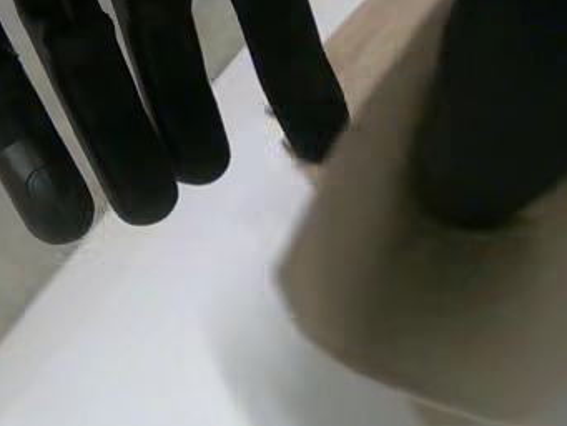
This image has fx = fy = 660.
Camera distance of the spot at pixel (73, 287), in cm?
49.2 centimetres or so.
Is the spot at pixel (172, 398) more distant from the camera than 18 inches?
no
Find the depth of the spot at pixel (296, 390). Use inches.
It's about 8.1 inches away.
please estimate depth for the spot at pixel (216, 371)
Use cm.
Roughly 24.9 centimetres from the viewpoint.
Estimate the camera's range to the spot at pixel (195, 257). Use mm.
342 millimetres.
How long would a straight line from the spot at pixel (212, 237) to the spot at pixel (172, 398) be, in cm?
About 10.6 centimetres.
